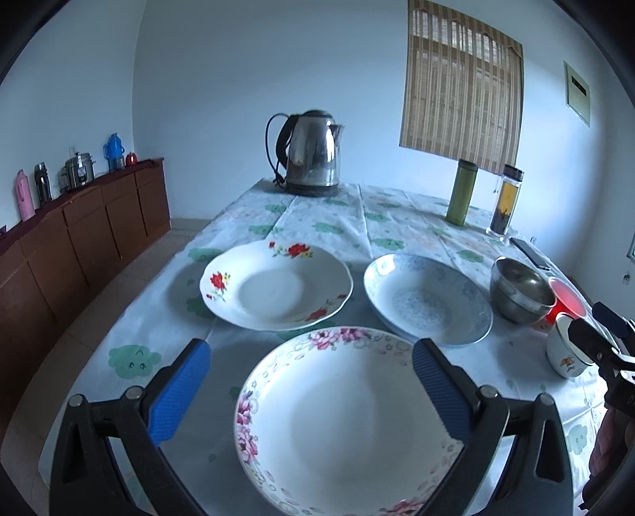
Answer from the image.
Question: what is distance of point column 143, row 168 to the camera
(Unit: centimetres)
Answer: The depth is 163.4 centimetres.

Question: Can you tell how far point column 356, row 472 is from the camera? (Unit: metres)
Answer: Its depth is about 0.128 metres.

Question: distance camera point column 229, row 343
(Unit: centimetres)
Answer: Estimated at 22.8 centimetres.

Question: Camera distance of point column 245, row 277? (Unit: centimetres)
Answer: 31.4 centimetres.

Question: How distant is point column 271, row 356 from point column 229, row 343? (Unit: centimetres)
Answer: I'd say 6.6 centimetres.

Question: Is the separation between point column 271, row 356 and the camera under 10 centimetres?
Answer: no

